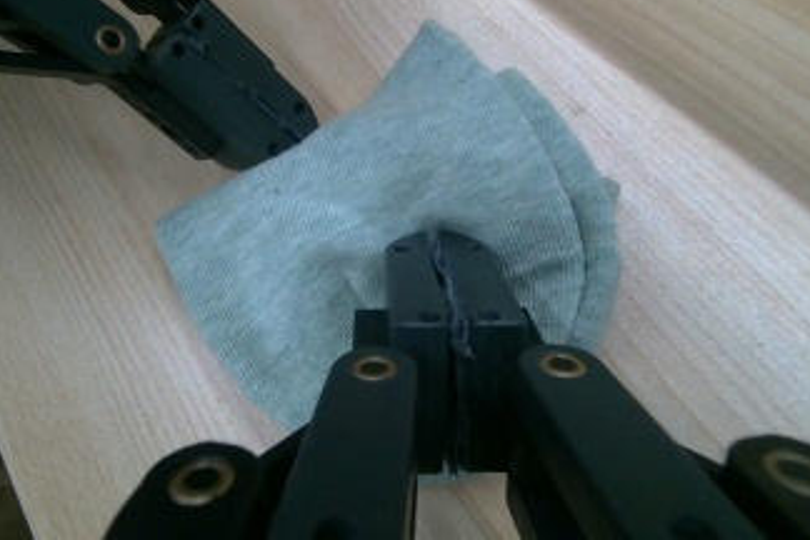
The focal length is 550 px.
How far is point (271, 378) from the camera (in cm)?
10.0
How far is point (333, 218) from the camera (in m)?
0.098
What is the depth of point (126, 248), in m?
0.141
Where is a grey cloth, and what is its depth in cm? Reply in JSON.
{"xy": [456, 158], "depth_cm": 9.1}
